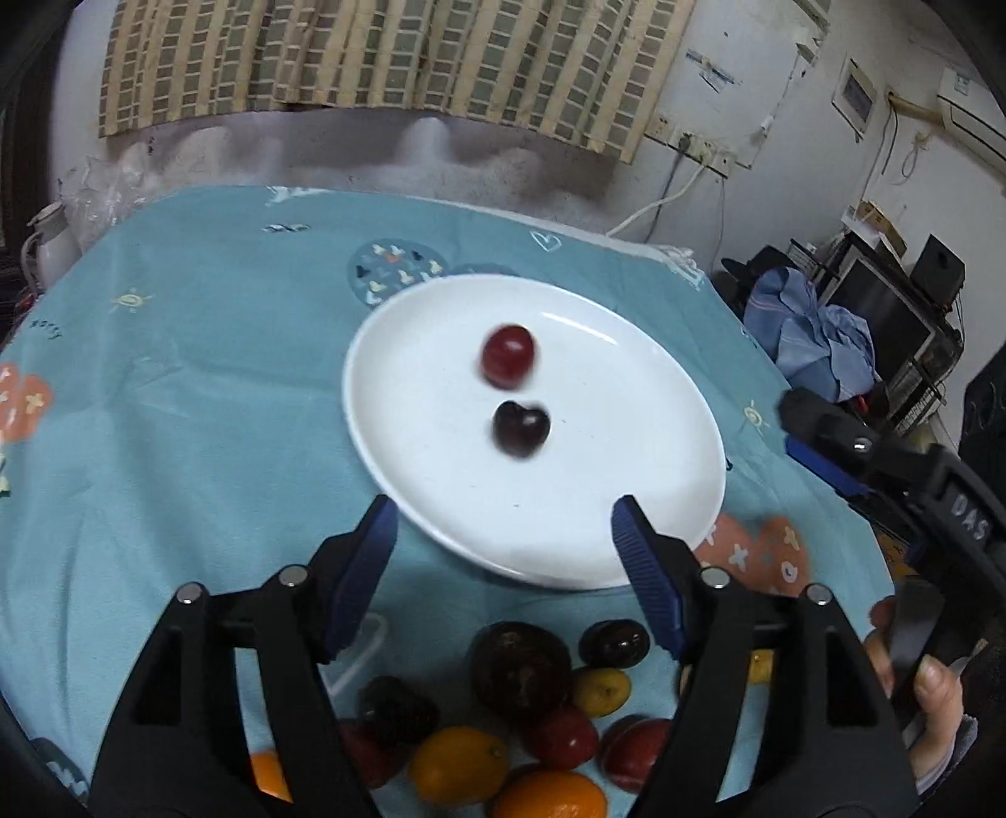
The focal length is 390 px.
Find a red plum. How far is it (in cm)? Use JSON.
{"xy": [508, 355], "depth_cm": 24.7}
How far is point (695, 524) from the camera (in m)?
0.195
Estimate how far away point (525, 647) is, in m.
0.136
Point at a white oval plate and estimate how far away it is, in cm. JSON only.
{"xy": [439, 477], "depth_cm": 20.0}
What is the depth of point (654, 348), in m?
0.309
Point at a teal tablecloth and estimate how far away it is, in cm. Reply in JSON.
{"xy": [188, 391], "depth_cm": 18.5}
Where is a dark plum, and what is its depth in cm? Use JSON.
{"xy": [521, 428], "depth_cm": 21.6}
